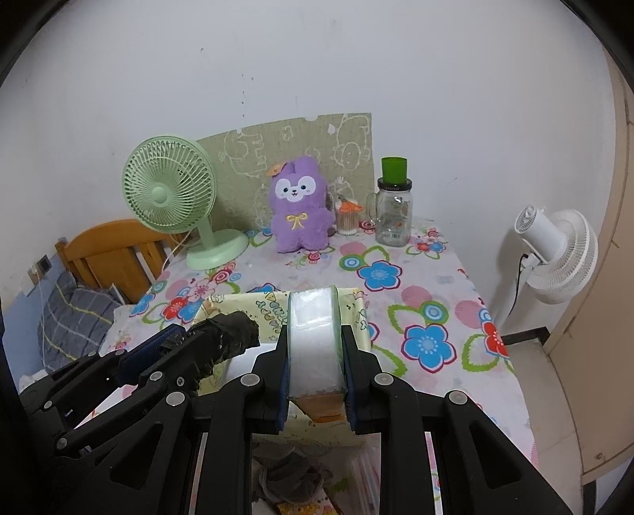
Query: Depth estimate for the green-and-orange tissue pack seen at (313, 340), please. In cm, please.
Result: That's 9.7 cm.
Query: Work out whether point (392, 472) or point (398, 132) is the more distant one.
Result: I'd go with point (398, 132).
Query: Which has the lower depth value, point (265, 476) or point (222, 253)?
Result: Point (265, 476) is closest.
